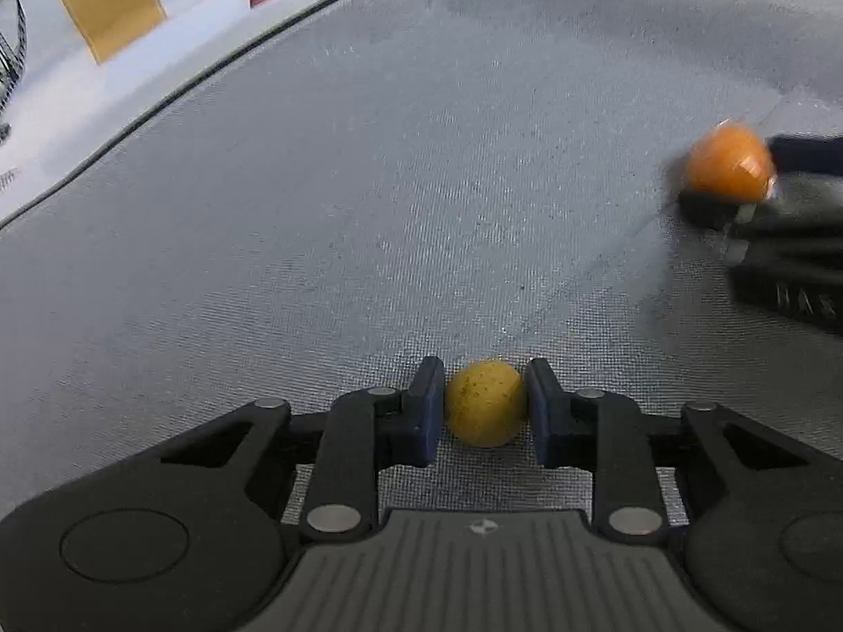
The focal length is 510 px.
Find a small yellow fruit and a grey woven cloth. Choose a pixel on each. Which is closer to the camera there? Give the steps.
Small yellow fruit: at (485, 395), depth ≈ 13.3 cm
Grey woven cloth: at (435, 169), depth ≈ 20.9 cm
Comparison: 13.3 < 20.9
Answer: small yellow fruit
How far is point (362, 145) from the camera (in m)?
0.21
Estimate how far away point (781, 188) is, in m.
0.21
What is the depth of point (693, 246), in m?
0.19
